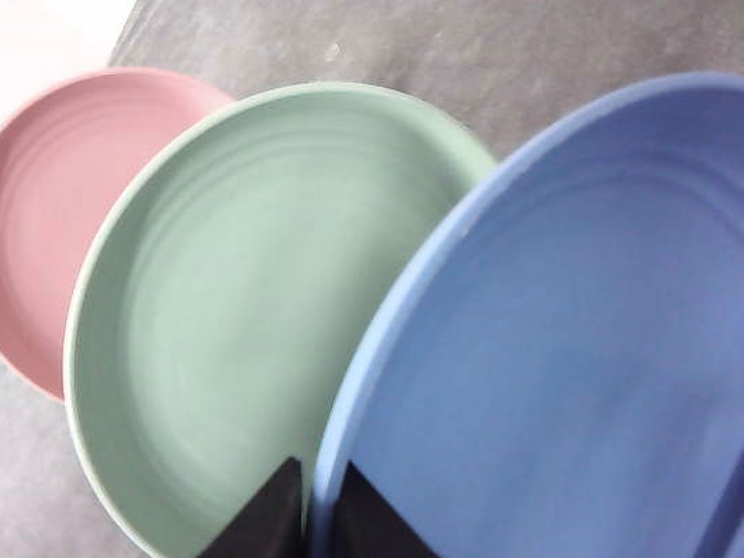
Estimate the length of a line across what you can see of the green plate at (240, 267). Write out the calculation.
Actual span ~ 17.2 cm
Edge pixels: (109, 511), (363, 85)
Span in the image = sqrt((363 - 109)**2 + (511 - 85)**2) = 496 px
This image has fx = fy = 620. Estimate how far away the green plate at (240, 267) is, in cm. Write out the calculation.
Depth = focal length * actual span / span in the image = 620 * 17.2 / 496 = 21.5 cm
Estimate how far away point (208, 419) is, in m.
0.240
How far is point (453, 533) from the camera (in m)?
0.142
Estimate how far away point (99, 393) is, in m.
0.211
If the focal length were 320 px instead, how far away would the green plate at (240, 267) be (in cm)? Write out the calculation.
Depth = focal length * actual span / span in the image = 320 * 17.2 / 496 = 11.1 cm
